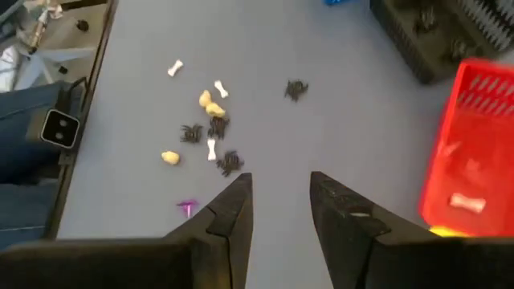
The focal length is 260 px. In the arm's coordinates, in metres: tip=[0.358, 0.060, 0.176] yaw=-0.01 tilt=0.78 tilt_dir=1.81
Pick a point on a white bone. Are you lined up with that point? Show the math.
White bone: at (218, 85)
Going straight down, the gripper lands at: (307, 225)
Error right in the image ~ -0.103 m
Error up in the image ~ 0.180 m
Image right, in the arm's axes = (cos(yaw), sin(yaw)) = (cos(-0.01), sin(-0.01)) = (1.000, -0.010)
Image up, in the arm's axes = (-sin(yaw), cos(yaw)) = (0.010, 1.000)
Move = error right * image right + error up * image up = -0.103 * (1.000, -0.010) + 0.180 * (0.010, 1.000) = (-0.101, 0.181) m
Goal = tip + move = (0.358, 0.060) + (-0.101, 0.181) = (0.257, 0.241) m
Length of the move = sqrt((-0.101)**2 + 0.181**2) = 0.207 m
Lined up (within 0.02 m)? 0.207 >= 0.02, so no
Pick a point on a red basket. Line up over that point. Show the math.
Red basket: at (468, 193)
Going straight down, the gripper lands at: (307, 225)
Error right in the image ~ 0.153 m
Error up in the image ~ 0.025 m
Image right, in the arm's axes = (cos(yaw), sin(yaw)) = (cos(-0.01), sin(-0.01)) = (1.000, -0.010)
Image up, in the arm's axes = (-sin(yaw), cos(yaw)) = (0.010, 1.000)
Move = error right * image right + error up * image up = 0.153 * (1.000, -0.010) + 0.025 * (0.010, 1.000) = (0.153, 0.023) m
Goal = tip + move = (0.358, 0.060) + (0.153, 0.023) = (0.511, 0.083) m
Length of the move = sqrt(0.153**2 + 0.023**2) = 0.155 m
Already lined up (within 0.02 m)? 0.155 >= 0.02, so no
